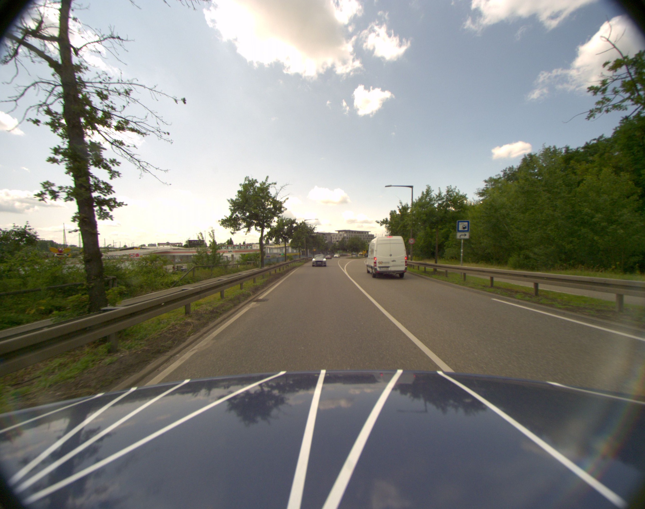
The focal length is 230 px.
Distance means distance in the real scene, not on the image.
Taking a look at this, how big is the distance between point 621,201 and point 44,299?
22229 mm

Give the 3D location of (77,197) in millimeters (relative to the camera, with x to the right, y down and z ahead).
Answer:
(-3965, -962, 3642)

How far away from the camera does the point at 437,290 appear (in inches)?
398

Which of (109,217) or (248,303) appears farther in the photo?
(248,303)

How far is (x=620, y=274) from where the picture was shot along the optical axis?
1086 cm

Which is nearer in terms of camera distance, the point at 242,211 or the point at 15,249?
the point at 15,249

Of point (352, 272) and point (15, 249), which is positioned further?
point (352, 272)

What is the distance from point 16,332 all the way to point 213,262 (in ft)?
41.2

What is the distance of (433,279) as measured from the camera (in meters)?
13.2

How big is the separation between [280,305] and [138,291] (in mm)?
6107

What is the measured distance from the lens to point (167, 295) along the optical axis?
9319mm

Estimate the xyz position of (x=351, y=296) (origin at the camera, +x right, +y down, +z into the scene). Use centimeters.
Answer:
(111, 155, 892)

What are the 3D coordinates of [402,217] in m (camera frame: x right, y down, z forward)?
(9.46, -4.80, 27.33)

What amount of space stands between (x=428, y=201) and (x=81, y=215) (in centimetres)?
1763

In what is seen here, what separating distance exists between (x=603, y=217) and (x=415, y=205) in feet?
28.8

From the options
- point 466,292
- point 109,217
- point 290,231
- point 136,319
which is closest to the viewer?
point 136,319

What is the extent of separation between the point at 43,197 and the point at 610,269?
66.6 ft

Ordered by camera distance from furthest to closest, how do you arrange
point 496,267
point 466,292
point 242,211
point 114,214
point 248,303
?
1. point 496,267
2. point 242,211
3. point 466,292
4. point 248,303
5. point 114,214

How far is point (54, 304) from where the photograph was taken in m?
6.24

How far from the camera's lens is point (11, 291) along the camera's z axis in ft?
17.7

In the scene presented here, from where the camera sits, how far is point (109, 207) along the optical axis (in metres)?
4.08

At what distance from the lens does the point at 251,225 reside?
15.5 metres

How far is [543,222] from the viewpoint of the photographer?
12890 millimetres
